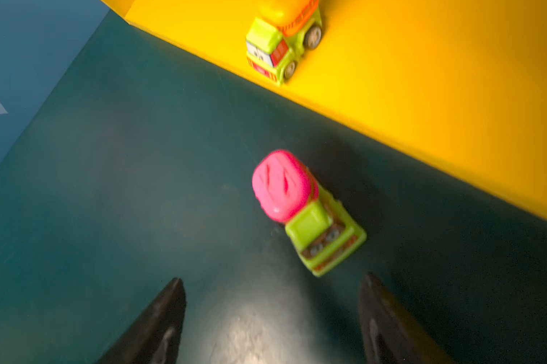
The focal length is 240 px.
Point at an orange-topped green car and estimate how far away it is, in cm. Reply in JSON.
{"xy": [286, 26], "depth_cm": 12.7}
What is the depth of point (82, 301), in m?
0.19
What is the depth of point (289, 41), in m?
0.14
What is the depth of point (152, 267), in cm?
17.0
